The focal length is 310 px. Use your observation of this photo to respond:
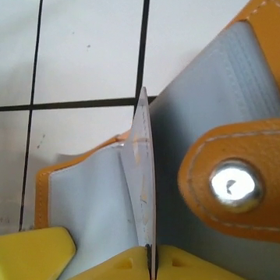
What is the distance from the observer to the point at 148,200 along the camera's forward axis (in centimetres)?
9.0

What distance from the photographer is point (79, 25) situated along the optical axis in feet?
0.59

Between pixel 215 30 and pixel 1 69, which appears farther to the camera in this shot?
pixel 1 69

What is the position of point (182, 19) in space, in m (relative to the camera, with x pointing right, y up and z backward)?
(0.018, 0.049, -0.128)

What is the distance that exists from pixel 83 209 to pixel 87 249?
0.02 metres

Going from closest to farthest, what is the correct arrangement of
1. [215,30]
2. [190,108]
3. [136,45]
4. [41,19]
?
[190,108] < [215,30] < [136,45] < [41,19]

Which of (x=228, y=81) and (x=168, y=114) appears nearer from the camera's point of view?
(x=228, y=81)

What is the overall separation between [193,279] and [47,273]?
0.09 m

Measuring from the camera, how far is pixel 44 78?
0.660 feet

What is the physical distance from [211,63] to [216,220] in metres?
0.04

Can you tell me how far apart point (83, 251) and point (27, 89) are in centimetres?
12.3

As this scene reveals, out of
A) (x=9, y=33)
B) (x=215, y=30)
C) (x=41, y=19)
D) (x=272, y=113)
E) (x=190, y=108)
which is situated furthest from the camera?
(x=9, y=33)

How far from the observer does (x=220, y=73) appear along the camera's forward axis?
7.6 cm

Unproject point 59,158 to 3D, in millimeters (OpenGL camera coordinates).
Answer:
(-47, -11, -182)

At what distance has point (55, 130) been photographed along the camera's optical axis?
187 mm

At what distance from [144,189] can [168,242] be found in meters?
0.02

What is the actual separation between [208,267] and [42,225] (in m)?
0.12

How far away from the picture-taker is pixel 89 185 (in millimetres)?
147

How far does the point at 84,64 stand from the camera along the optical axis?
0.17m

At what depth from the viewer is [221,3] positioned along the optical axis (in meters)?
0.12

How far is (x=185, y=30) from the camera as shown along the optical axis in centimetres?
12.6

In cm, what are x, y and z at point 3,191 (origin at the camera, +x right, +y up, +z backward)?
(-10.2, -3.9, -23.0)
